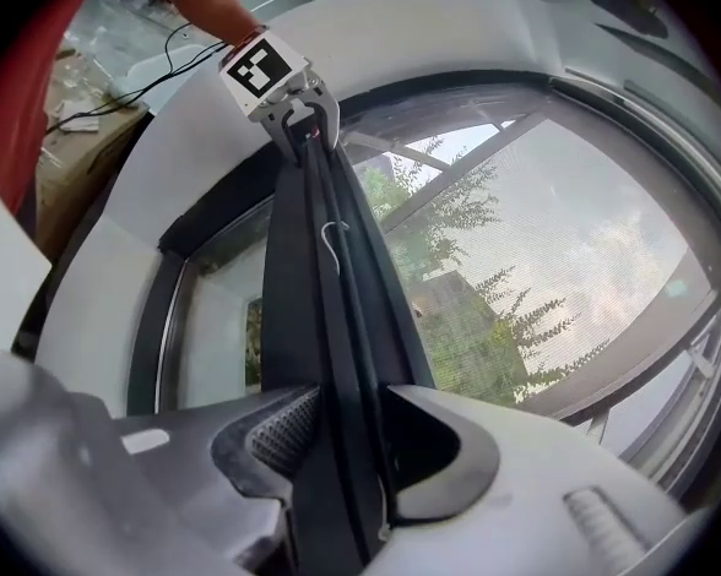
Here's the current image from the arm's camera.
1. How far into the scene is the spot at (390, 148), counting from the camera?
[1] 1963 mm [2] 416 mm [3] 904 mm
2
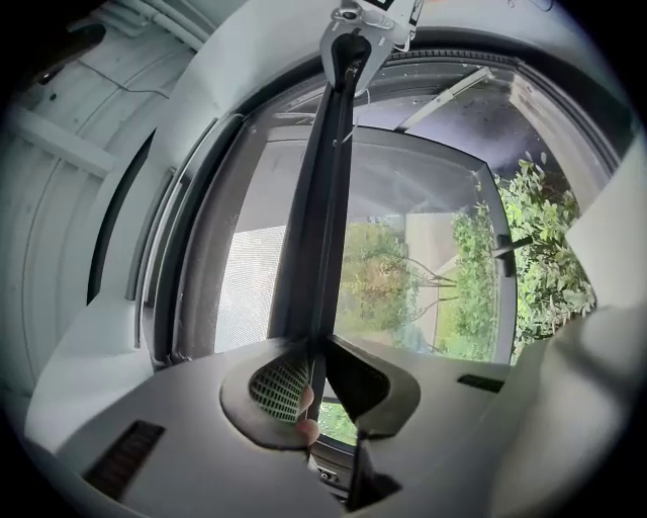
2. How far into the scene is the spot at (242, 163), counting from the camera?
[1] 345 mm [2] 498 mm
1
